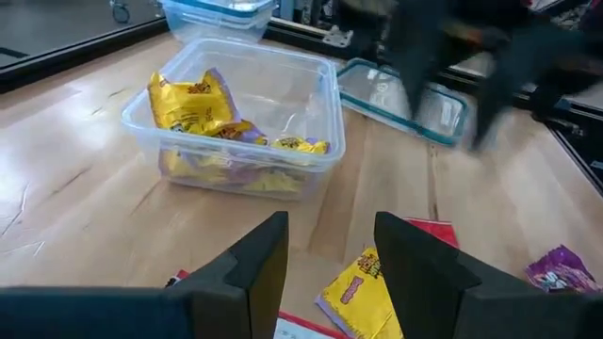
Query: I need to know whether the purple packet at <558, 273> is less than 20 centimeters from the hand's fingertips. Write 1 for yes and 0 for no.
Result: 0
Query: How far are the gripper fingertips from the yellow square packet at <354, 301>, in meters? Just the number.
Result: 0.143
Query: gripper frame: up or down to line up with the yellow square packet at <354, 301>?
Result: down
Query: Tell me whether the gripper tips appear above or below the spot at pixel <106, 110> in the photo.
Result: below
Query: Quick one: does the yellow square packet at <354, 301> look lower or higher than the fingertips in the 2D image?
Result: lower
